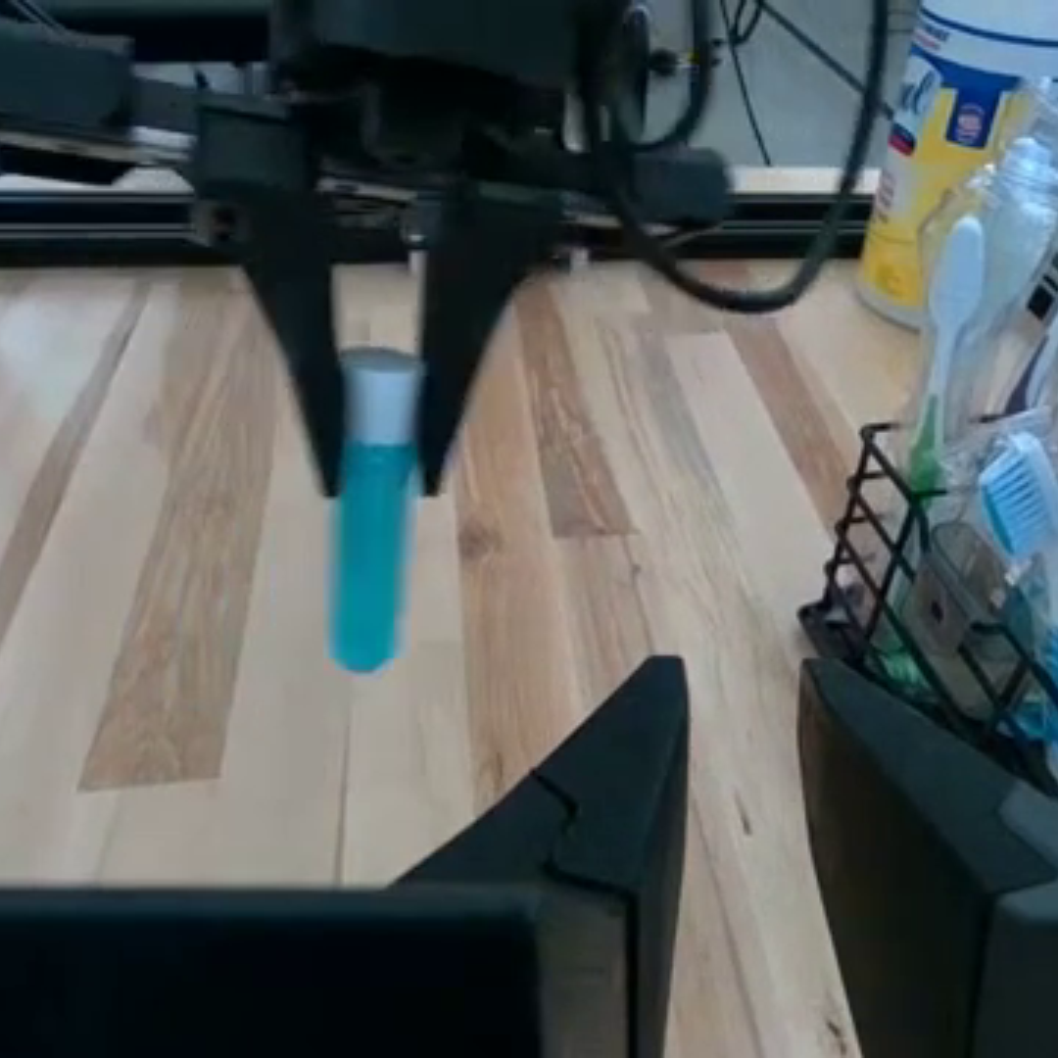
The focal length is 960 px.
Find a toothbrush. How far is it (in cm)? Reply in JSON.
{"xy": [956, 289], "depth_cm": 27.3}
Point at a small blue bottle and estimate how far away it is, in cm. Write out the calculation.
Position in the image: (380, 371)
Edges: (336, 509), (407, 513)
Span in the image = sqrt((407 - 336)^2 + (513 - 509)^2) = 71 px
True span ≈ 1.8 cm
Distance from the camera = focal length * true span / span in the image = 960 * 1.8 / 71 = 24.3 cm
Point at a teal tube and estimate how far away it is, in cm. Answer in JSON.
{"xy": [374, 465], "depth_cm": 24.9}
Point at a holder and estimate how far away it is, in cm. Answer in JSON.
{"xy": [903, 618], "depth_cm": 33.7}
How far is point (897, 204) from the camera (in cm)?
59.2
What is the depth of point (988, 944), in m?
0.059
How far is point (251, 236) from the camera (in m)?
0.220
